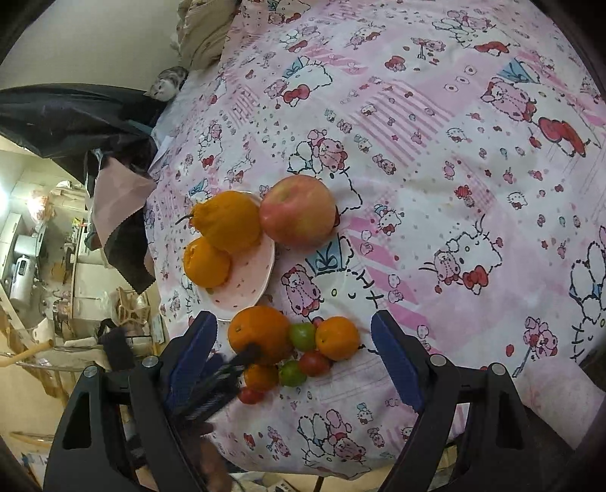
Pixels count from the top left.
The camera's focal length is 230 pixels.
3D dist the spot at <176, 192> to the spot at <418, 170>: 56.6 cm.
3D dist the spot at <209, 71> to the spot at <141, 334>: 232.7 cm.
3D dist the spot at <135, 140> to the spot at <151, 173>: 15.0 cm.
